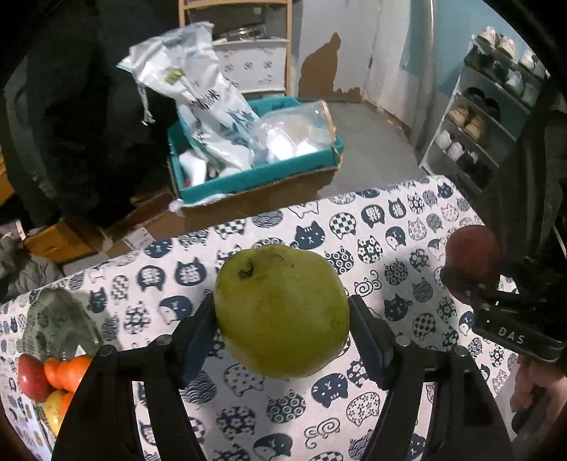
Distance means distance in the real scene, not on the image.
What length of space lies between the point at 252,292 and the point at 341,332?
44mm

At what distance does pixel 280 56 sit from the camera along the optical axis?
0.443 m

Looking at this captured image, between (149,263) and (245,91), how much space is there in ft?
1.755

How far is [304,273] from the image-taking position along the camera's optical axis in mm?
88

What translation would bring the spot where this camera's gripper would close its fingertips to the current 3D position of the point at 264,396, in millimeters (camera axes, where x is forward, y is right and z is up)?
(48, -17, -124)

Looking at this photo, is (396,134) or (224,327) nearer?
(224,327)

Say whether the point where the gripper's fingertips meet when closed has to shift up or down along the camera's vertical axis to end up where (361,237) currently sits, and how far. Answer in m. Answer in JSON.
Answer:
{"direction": "up", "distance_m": 0.038}

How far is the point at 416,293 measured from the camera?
9.94 inches

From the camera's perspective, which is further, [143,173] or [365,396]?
[143,173]

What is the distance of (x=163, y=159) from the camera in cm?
45.3

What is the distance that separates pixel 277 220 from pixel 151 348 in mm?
224

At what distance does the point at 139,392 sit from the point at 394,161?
131.4 cm

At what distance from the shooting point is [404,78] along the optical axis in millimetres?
1054

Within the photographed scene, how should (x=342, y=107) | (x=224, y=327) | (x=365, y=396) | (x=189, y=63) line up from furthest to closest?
(x=342, y=107), (x=189, y=63), (x=365, y=396), (x=224, y=327)

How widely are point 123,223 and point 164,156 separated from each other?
310 millimetres

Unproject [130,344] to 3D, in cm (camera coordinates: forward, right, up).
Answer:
(17.5, -16.6, -11.6)

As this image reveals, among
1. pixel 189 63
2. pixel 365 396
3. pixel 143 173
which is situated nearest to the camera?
pixel 365 396

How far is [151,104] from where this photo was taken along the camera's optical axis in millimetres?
315

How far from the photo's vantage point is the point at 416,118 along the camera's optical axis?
104.1 centimetres

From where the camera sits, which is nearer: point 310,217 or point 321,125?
point 310,217

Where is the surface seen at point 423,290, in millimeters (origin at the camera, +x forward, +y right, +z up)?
(254, 200, -73)

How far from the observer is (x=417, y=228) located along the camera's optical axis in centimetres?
30.3

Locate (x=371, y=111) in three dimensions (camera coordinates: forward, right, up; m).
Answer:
(1.400, 0.705, 1.005)

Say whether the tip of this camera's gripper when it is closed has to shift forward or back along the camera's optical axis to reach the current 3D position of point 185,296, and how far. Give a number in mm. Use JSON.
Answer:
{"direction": "forward", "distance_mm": 92}

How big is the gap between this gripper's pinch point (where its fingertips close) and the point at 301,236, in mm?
150

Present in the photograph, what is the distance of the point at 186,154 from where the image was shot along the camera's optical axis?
43.3 centimetres

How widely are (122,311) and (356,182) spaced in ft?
3.119
